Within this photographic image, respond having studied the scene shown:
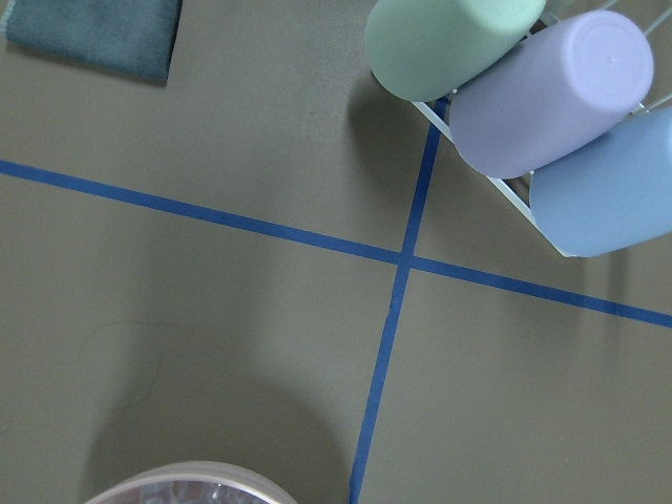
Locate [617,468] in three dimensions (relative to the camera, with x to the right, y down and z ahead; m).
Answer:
(0.229, 0.178, 0.395)

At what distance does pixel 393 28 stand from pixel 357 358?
23.8 centimetres

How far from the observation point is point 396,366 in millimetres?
385

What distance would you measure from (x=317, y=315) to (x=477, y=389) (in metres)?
0.14

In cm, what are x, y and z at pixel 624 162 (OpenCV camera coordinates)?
(15.7, -4.8, 26.4)

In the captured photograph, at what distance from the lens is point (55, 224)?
0.37 meters

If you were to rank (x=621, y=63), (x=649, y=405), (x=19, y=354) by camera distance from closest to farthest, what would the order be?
(x=621, y=63), (x=19, y=354), (x=649, y=405)

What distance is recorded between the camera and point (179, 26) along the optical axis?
1.253 ft

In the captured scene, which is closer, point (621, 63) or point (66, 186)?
point (621, 63)

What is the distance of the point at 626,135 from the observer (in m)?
0.27

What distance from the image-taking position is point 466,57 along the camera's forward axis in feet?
0.89

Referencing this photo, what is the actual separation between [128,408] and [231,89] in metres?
0.26

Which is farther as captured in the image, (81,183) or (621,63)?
(81,183)

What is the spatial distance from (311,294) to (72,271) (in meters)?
0.18

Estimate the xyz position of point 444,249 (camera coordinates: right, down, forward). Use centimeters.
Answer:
(8.6, -0.1, 39.1)

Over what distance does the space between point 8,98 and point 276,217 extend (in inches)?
8.85

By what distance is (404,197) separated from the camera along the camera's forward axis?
390 millimetres

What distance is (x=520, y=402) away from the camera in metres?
0.39

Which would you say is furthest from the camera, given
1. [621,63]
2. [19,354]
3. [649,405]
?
[649,405]

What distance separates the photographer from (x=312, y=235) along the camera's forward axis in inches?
15.12

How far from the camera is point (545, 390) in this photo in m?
0.39

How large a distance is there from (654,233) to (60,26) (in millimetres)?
430

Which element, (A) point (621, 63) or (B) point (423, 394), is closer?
(A) point (621, 63)
